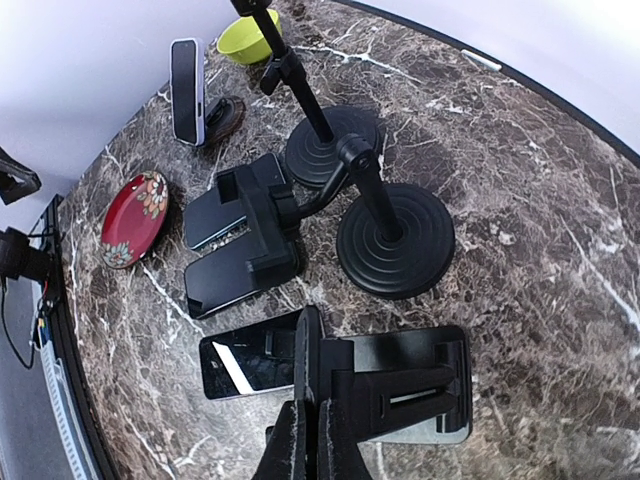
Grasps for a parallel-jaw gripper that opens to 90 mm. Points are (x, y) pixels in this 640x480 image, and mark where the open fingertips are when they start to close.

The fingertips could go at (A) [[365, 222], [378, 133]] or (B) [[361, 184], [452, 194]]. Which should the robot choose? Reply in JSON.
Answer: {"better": "A", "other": "finger_hits_object"}

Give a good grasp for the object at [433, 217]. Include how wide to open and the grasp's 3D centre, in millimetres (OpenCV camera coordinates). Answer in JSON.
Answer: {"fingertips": [[321, 171], [408, 176]], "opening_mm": 58, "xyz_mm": [33, -42, 211]}

